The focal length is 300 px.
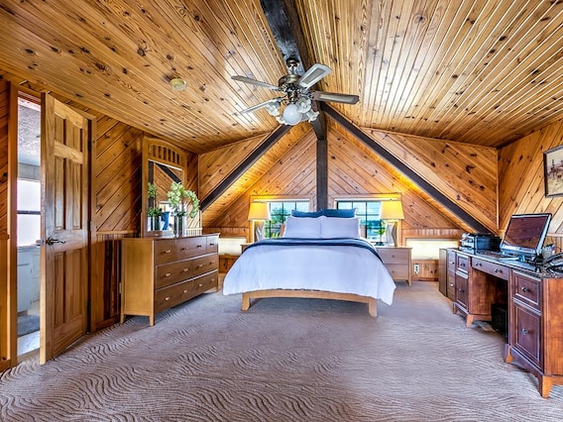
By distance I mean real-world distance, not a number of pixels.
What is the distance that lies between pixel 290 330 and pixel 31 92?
9.93ft

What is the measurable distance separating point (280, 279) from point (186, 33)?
2.56 m

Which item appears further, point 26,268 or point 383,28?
point 26,268

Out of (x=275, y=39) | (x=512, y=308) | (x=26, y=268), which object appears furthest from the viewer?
(x=26, y=268)

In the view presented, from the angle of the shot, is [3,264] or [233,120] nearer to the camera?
[3,264]

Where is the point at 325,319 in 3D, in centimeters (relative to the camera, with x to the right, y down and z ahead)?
(49, 118, 322)

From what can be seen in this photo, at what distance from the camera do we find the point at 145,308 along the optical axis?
3.19 metres

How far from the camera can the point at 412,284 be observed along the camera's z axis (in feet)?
15.9

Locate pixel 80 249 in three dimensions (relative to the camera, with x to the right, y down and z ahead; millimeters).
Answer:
(-1864, 356, 2844)

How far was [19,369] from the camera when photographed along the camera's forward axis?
2.24 metres

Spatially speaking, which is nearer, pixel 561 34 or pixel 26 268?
pixel 561 34

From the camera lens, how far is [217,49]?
99.2 inches

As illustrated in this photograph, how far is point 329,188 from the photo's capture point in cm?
559

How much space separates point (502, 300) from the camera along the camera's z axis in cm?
293

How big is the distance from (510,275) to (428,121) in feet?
7.07

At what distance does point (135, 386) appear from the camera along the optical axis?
6.40ft

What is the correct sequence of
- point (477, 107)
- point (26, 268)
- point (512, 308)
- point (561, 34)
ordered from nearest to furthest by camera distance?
point (561, 34), point (512, 308), point (477, 107), point (26, 268)

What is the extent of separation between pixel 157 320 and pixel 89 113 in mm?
2259

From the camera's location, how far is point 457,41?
209 centimetres

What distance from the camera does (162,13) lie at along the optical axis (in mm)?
2019

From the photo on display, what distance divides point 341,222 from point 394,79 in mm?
2317

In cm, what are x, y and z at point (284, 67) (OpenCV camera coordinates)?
(4, -149, 308)

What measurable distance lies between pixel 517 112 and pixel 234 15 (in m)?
2.82
